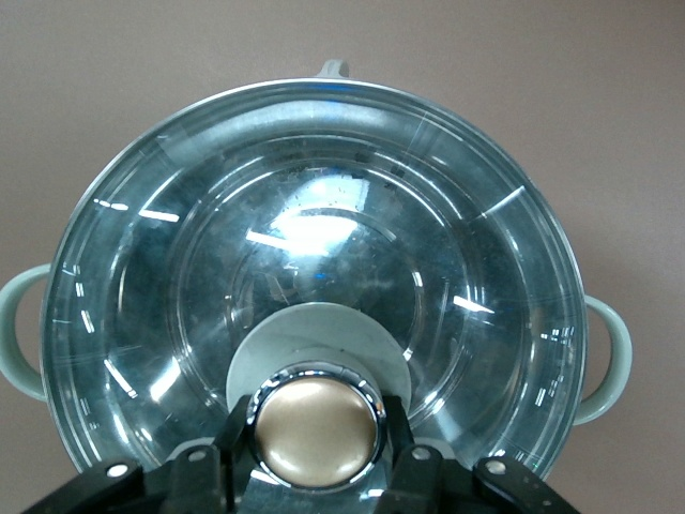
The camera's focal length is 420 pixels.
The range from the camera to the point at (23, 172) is thirty centimetres.
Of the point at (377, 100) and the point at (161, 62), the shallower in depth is the point at (377, 100).
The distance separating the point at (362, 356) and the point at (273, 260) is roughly nine centimetres.
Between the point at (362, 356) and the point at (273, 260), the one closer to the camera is the point at (362, 356).
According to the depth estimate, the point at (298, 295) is twenty-four centimetres from the camera.
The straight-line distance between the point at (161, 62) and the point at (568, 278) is thirty centimetres.
